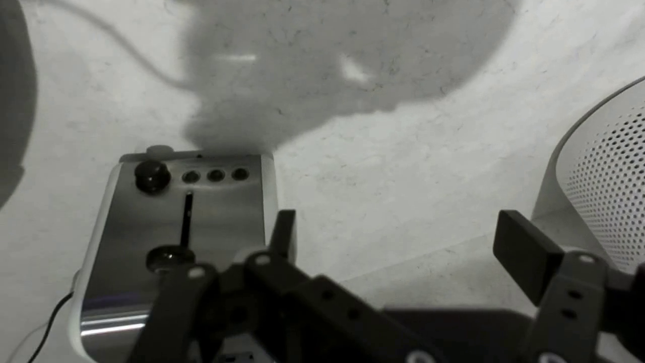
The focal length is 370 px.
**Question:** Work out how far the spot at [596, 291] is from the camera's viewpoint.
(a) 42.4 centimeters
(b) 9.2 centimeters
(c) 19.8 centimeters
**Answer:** b

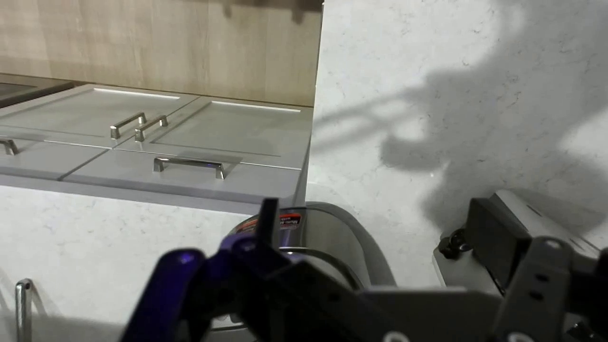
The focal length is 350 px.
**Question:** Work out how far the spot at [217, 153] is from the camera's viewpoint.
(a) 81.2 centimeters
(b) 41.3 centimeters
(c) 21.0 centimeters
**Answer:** a

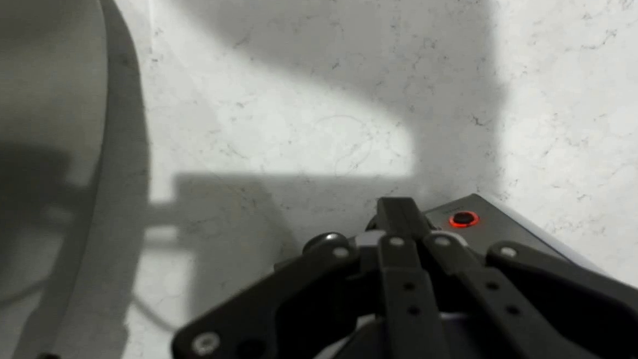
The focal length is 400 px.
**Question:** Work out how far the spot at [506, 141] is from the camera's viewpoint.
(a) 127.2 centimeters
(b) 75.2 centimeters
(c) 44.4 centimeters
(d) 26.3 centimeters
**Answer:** d

